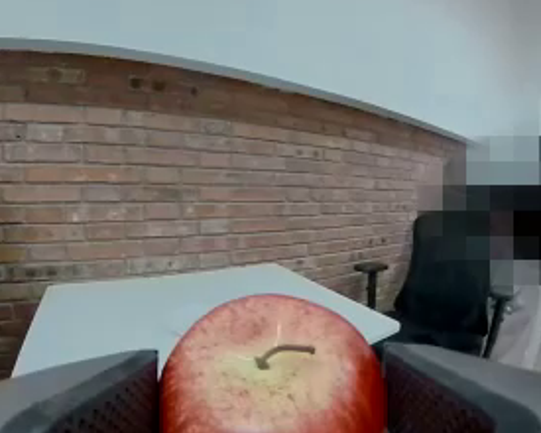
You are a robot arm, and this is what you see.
please estimate depth for the brick wall at pixel (120,180)
A rough figure will do. Reply in plain English.
Depth: 83cm.

Does the camera see the apple at pixel (274,402) from a shorter distance than the point at (528,65)?
yes

distance camera the point at (317,103)
A rough figure will do. Reply in plain English.
Approximately 117cm.

What's the extra depth of the point at (420,207) beyond the point at (229,408)? A rough figure will do. Reply in plain English.
Something like 158cm.

